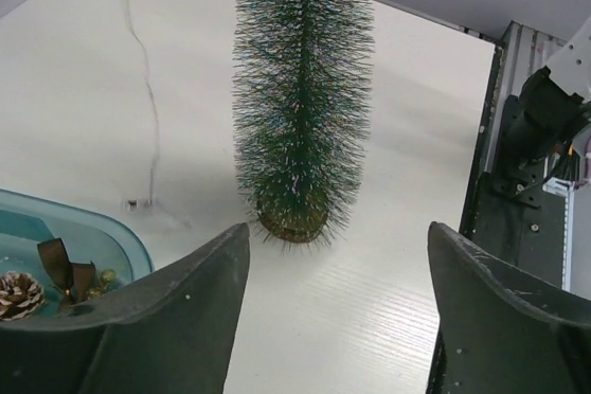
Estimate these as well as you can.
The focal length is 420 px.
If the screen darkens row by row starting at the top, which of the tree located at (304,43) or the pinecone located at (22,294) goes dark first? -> the tree
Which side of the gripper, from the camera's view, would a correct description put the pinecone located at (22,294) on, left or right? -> left
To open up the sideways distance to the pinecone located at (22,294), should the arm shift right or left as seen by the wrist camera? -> right
